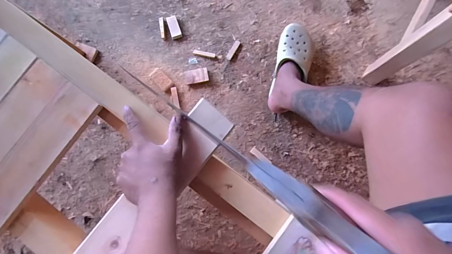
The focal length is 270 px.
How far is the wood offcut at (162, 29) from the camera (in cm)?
93.1
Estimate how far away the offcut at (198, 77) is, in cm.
89.1
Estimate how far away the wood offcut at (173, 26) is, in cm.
92.9
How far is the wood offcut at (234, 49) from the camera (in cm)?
91.6
